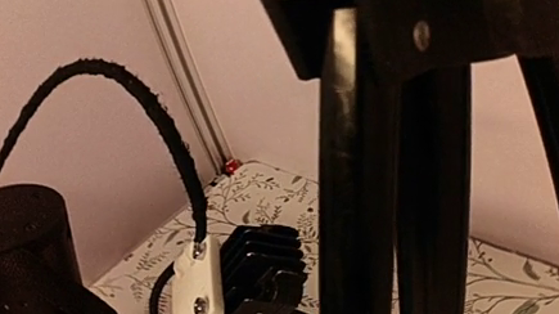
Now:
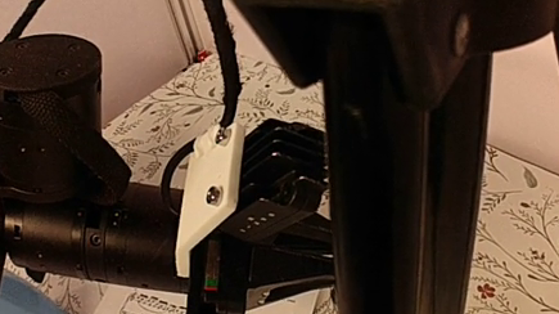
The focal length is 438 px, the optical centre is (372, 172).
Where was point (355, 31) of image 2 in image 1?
moved
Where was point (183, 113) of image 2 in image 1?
hidden
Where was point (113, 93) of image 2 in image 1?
[134, 213]
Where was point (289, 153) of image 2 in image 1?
moved
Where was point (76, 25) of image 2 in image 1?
[85, 141]
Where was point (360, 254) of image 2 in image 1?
on the gripper
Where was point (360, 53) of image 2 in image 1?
moved
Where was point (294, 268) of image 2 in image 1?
moved
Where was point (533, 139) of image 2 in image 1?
out of view
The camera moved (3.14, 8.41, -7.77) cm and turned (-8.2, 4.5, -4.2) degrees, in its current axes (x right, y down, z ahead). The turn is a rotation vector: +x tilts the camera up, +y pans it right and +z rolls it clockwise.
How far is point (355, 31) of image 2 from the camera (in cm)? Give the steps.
In image 1: it moved, so can't triangulate
Estimated depth ≈ 4.6 cm
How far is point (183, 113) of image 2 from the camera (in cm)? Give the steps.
In image 1: hidden, so can't triangulate
Estimated depth ≈ 57.1 cm
